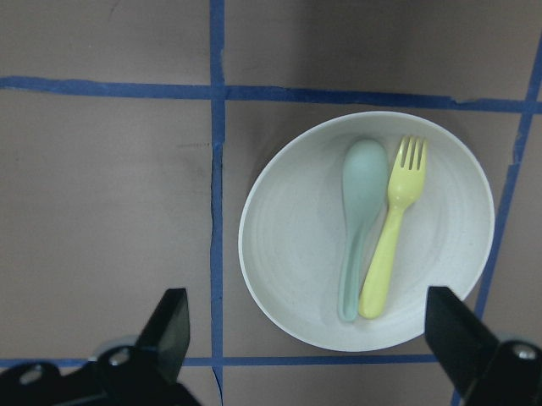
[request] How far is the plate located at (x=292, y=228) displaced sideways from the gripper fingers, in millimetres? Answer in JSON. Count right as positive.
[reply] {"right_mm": -3}
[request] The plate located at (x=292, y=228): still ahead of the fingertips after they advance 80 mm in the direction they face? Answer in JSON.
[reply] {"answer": true}
